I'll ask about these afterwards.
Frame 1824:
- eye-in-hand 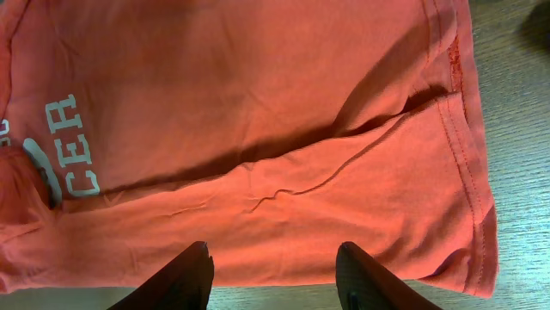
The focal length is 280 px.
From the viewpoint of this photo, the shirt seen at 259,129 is 0.24 m away.
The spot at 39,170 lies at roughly 0.34 m from the camera.
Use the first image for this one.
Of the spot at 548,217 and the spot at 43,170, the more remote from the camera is the spot at 43,170.
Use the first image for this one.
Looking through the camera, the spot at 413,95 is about 0.19 m away.
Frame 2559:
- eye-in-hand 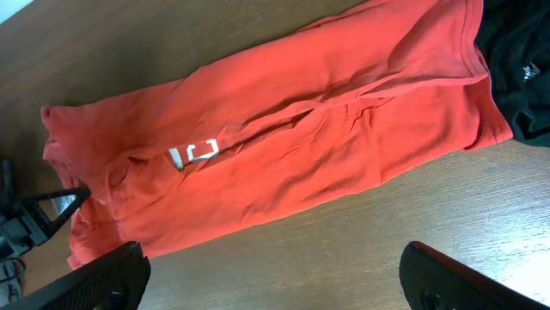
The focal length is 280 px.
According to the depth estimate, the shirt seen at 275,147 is 0.38 m from the camera.
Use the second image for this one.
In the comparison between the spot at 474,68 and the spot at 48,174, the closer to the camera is the spot at 474,68.
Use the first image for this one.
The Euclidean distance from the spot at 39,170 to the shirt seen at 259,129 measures 0.29 m.
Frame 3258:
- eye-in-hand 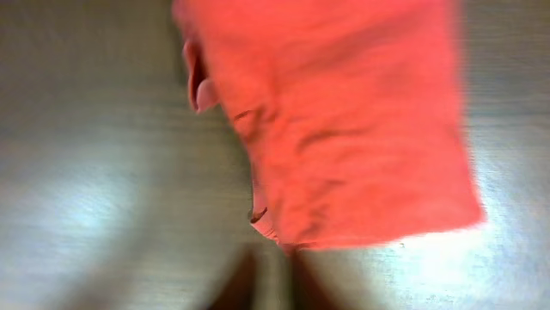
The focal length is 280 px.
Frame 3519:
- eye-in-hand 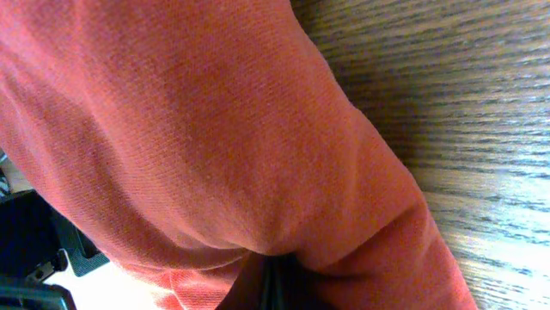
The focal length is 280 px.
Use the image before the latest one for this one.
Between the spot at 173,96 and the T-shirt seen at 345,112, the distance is 0.13 m.
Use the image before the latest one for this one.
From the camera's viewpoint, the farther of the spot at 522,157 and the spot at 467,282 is the spot at 467,282.
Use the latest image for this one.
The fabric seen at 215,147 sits 0.07 m from the camera.
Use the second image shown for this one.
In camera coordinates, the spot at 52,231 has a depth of 0.37 m.
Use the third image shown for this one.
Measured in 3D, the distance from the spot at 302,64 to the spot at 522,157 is 0.19 m.
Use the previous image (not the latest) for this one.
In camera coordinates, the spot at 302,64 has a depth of 0.20 m.
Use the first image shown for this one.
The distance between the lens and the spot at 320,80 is 0.21 m.
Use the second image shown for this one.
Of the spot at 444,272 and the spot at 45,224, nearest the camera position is the spot at 444,272.
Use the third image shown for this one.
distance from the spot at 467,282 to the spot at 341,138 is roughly 0.21 m
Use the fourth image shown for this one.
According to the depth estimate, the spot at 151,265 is 0.10 m from the camera.
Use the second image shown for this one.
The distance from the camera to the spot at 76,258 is 0.45 m.
